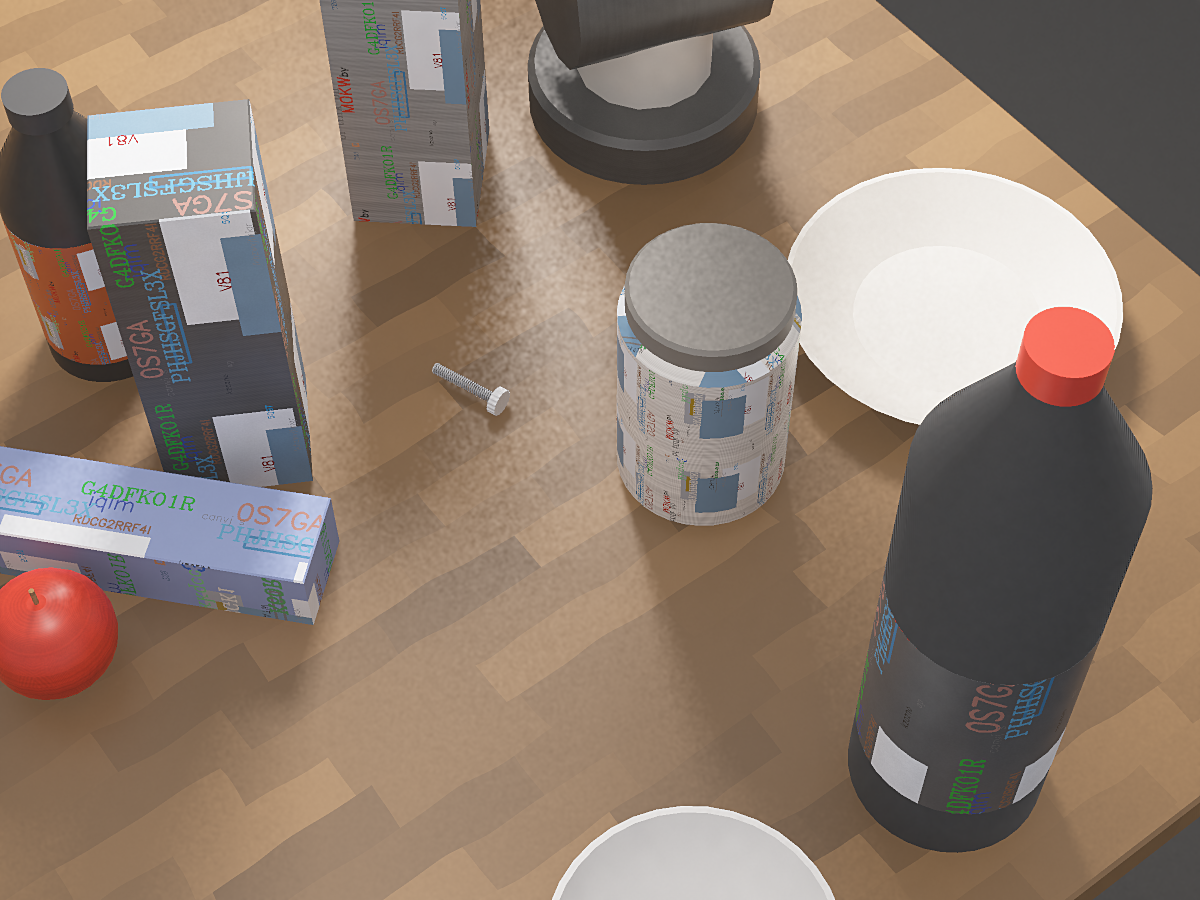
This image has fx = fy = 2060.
The jar at <706, 372> has a depth from the camera of 91.0 centimetres.
Along the camera's viewing axis, the surface at <277, 384> is 95.9 centimetres out.
By my estimate, the bolt at <492, 398> is 103.9 centimetres from the camera.
When the surface at <306, 866> and the surface at <294, 287> are compared by distance to the camera, the closer is the surface at <306, 866>.
